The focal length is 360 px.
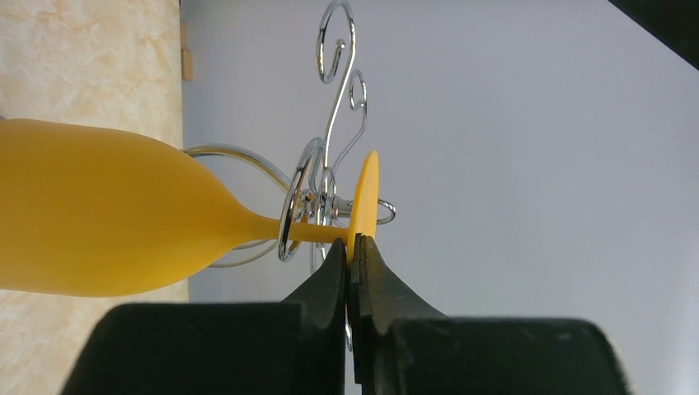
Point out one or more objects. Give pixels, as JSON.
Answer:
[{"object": "yellow wine glass", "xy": [99, 218]}]

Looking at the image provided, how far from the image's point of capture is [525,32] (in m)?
0.61

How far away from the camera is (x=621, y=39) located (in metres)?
0.59

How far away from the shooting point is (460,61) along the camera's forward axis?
2.048 ft

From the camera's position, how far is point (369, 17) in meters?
0.63

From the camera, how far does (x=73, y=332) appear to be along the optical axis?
1.373ft

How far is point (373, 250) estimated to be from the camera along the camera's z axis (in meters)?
0.12

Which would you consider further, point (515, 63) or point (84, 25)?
point (515, 63)

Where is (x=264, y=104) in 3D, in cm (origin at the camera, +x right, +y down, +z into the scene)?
(-17.2, -17.5, 67.1)

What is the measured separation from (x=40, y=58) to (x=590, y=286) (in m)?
0.86

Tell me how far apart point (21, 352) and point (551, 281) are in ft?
2.48

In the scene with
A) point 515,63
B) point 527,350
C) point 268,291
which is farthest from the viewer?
point 268,291

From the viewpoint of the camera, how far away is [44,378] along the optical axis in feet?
1.27

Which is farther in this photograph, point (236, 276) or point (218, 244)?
point (236, 276)

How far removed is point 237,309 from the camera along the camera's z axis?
35mm

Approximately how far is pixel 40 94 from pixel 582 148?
76.6 centimetres

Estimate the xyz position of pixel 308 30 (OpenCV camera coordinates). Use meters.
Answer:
(-0.085, -0.304, 0.643)

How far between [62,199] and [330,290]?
4.63 inches
